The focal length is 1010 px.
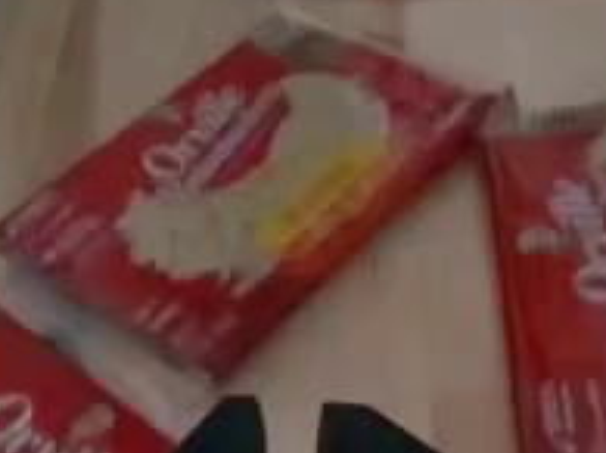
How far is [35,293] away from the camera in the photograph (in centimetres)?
32.5

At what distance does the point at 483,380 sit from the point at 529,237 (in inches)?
1.99

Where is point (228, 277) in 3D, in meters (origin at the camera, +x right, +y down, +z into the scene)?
(-0.024, 0.016, 0.310)

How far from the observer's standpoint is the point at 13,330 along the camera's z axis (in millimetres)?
297

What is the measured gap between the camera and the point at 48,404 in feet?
0.904

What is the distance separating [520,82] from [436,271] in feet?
0.361

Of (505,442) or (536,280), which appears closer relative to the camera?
(505,442)

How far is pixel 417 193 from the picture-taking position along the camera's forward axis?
35.1 centimetres

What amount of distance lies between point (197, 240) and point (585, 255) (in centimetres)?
12.0

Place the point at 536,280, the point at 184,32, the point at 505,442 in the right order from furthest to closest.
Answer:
the point at 184,32
the point at 536,280
the point at 505,442

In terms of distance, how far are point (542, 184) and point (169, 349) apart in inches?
5.29

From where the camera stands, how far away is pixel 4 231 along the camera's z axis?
330mm

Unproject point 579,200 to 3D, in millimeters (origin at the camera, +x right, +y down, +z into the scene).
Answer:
(87, -8, 331)

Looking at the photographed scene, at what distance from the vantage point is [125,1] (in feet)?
1.493

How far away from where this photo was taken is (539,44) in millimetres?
420

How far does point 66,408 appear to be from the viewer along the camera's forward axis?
0.275 metres

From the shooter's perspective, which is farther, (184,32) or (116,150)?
(184,32)

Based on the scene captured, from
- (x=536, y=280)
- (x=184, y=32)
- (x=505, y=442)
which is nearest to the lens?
(x=505, y=442)

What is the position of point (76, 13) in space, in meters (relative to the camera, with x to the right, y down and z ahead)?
(-0.102, -0.095, 0.448)

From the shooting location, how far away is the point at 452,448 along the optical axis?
28.1 cm

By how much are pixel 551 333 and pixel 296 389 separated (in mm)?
75

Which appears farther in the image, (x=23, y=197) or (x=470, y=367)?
(x=23, y=197)

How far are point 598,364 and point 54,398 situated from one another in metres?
0.152
